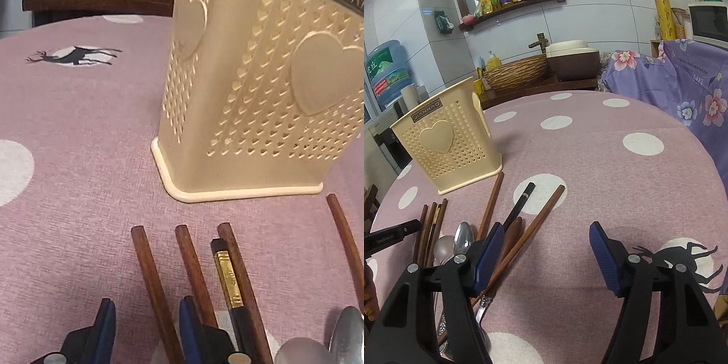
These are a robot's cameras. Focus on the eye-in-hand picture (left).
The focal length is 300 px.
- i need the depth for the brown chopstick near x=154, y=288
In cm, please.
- 13.6 centimetres
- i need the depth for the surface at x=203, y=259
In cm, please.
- 15.6 centimetres
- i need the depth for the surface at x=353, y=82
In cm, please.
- 13.9 centimetres
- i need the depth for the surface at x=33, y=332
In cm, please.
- 10.7 centimetres
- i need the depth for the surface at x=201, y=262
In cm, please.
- 15.4 centimetres
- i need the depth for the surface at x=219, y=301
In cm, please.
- 14.0 centimetres
